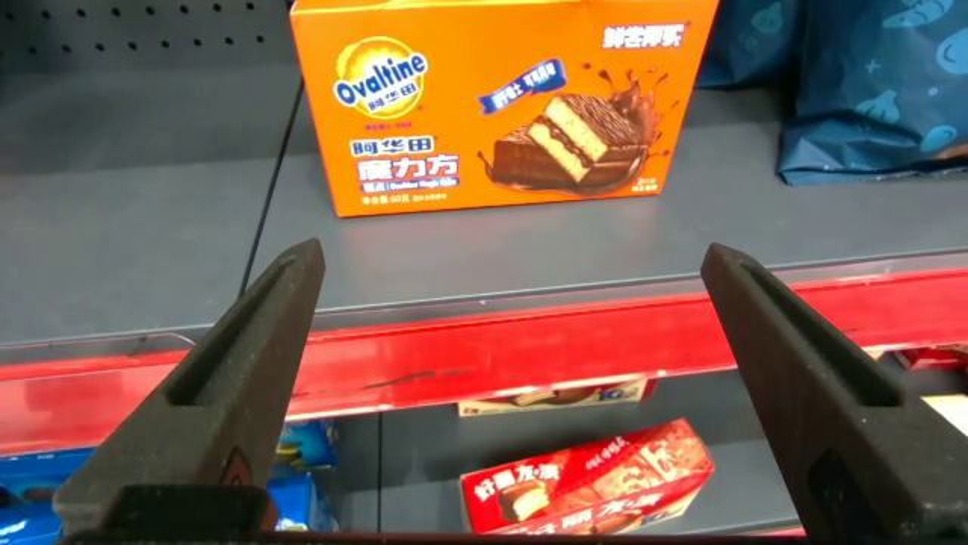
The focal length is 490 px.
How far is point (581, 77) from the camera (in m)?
0.229
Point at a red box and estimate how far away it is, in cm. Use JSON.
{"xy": [620, 483], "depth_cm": 47.4}
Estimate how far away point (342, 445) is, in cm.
61.5
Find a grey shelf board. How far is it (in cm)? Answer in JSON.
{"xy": [139, 153], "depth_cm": 31.2}
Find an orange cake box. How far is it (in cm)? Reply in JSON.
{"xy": [495, 103], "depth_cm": 23.3}
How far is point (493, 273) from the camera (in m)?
0.235
